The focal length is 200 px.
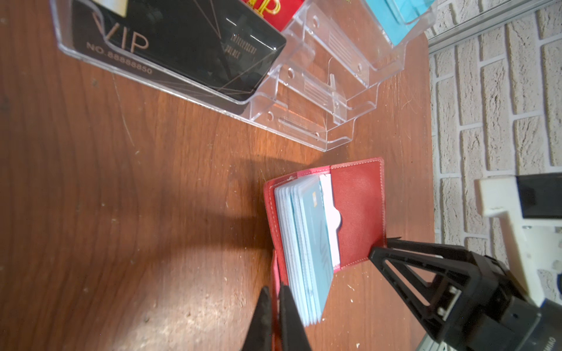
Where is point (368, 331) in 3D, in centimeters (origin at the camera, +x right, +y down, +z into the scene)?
(12.9, 19.2, 27.2)

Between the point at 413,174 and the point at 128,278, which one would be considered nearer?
the point at 128,278

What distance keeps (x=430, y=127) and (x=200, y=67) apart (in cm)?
66.0

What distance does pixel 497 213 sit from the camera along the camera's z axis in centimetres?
15.8

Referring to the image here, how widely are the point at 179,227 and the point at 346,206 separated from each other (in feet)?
0.50

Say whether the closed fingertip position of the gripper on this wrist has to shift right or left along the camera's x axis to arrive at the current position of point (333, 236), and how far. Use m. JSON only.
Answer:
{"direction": "right", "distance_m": 0.058}

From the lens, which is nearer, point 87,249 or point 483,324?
point 87,249

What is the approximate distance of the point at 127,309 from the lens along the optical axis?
98 millimetres

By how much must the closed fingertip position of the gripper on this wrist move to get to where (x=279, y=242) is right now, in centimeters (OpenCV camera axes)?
(0.3, -1.3, 4.1)

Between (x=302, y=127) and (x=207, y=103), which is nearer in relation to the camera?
(x=207, y=103)

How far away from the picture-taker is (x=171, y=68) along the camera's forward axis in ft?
0.34

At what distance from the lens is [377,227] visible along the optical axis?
0.709 ft

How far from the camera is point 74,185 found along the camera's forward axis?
88mm

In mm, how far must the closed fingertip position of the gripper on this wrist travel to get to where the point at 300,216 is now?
54

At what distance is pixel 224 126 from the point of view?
0.450 ft

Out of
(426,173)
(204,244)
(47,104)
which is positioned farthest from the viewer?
(426,173)

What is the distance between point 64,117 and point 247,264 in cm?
12.4

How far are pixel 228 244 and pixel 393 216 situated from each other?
0.32m

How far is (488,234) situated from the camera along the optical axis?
49.2cm

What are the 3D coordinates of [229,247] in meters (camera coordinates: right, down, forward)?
(-0.032, 0.041, 0.135)

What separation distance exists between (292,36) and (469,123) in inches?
26.41

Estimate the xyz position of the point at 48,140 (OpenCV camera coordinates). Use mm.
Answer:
(-97, -17, 84)

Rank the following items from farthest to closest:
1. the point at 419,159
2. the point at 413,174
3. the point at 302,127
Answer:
the point at 419,159 → the point at 413,174 → the point at 302,127

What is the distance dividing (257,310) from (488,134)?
71.7 cm

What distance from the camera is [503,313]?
0.445 ft

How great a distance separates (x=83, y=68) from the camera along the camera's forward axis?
0.301 feet

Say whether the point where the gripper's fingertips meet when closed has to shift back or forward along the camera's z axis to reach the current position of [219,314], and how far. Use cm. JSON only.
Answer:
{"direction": "forward", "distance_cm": 3.5}
